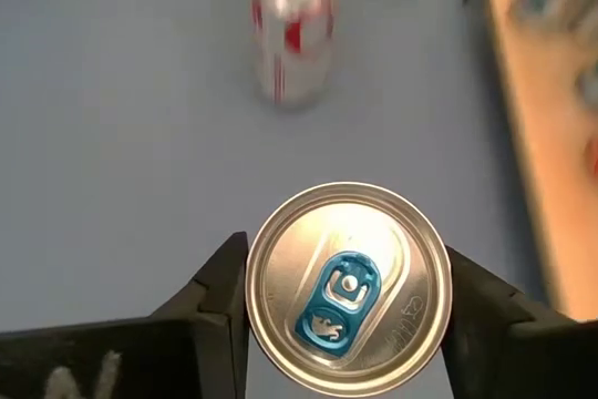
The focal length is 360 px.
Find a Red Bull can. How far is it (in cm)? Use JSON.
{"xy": [294, 22], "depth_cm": 24.1}
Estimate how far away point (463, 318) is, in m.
0.081
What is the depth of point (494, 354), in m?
0.070
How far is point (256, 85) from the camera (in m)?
0.341
